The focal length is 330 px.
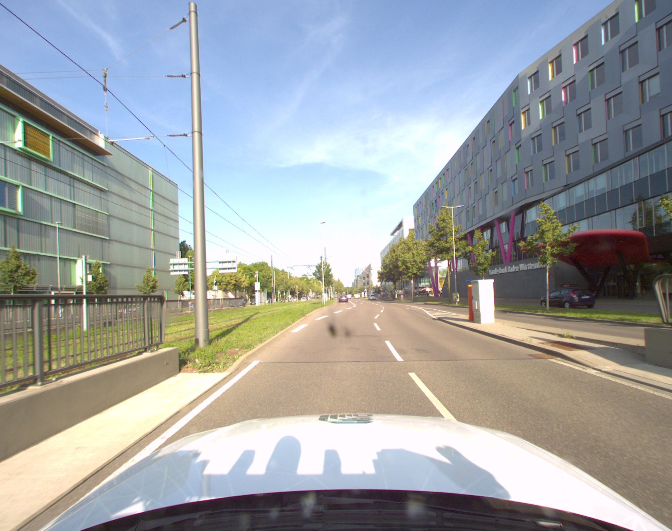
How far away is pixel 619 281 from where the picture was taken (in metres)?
30.1

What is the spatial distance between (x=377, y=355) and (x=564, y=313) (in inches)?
577

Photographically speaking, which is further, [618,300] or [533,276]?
[533,276]

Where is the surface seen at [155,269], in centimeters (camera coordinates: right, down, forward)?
(-3328, 82, 6163)

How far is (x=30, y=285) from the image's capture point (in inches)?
1192

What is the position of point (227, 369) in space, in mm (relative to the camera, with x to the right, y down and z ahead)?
(-2124, 2015, 6373)

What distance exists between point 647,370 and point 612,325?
7915 mm

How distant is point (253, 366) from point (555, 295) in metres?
23.5

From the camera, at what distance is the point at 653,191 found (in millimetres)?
25444

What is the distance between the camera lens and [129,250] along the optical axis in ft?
179

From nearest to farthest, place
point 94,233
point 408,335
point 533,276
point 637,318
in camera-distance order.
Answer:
point 408,335 < point 637,318 < point 533,276 < point 94,233

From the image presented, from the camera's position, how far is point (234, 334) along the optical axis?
11.6 m

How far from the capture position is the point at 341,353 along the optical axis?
805 centimetres

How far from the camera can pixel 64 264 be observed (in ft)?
136

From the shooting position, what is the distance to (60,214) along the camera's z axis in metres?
41.8

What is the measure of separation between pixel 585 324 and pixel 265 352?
12236 millimetres

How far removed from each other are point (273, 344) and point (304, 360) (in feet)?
8.86

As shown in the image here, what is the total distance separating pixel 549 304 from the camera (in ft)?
77.6

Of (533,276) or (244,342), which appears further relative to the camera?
(533,276)

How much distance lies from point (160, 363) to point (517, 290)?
152ft

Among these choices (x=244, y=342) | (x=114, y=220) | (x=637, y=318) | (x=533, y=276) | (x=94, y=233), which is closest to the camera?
(x=244, y=342)

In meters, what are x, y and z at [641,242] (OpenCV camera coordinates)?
(22.09, -1.61, 23.60)

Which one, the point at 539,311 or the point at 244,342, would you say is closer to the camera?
the point at 244,342
